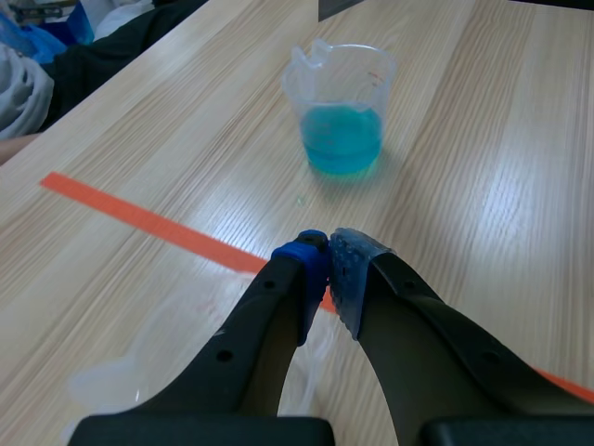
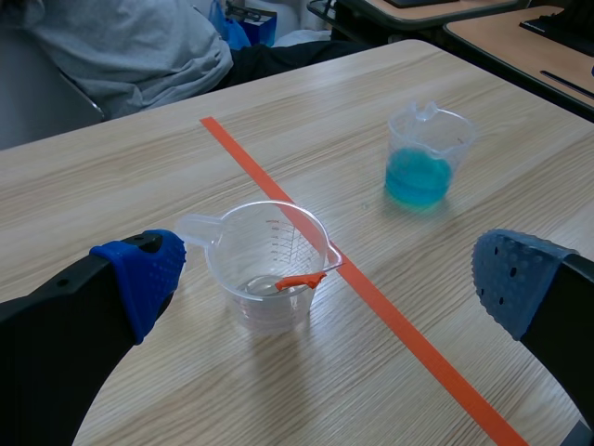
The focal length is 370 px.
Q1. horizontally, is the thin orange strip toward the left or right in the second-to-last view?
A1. Left.

